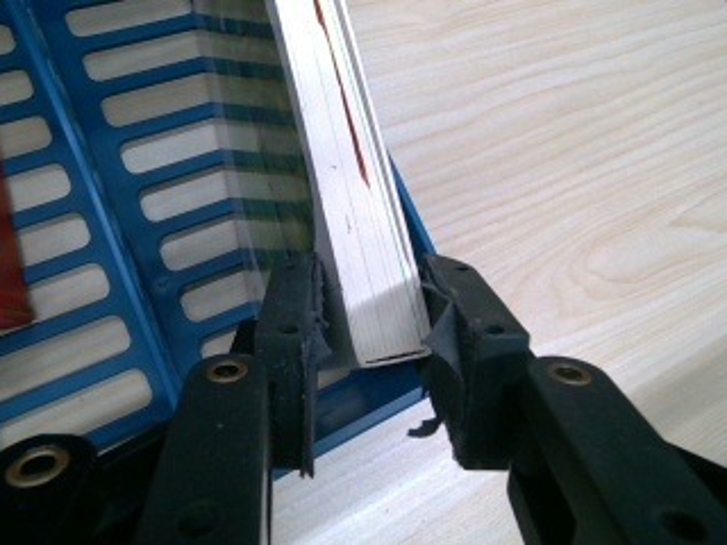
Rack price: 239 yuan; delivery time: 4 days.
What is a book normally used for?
Reading
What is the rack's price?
The rack's price is 239 yuan.
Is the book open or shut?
Shut
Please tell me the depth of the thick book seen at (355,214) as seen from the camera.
10.3 centimetres
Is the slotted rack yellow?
No, the slotted rack is blue.
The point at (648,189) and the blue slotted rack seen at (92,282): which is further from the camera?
the point at (648,189)
